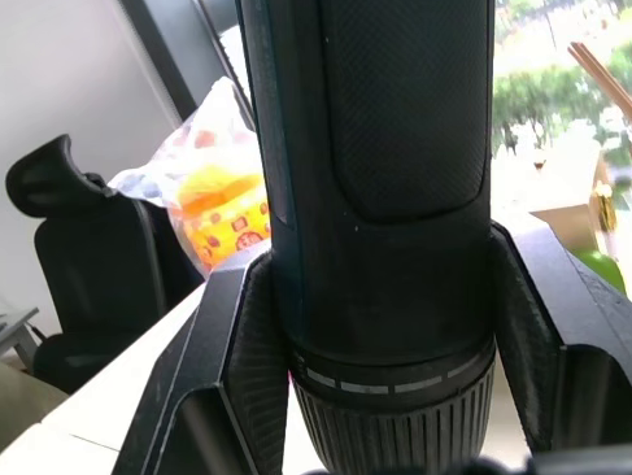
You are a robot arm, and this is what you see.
estimated depth of the spot at pixel (457, 14) (mm): 62
estimated depth of the spot at pixel (439, 317) (mm): 78
estimated depth of the spot at pixel (410, 232) (mm): 72
estimated depth of the spot at pixel (351, 328) (mm): 77
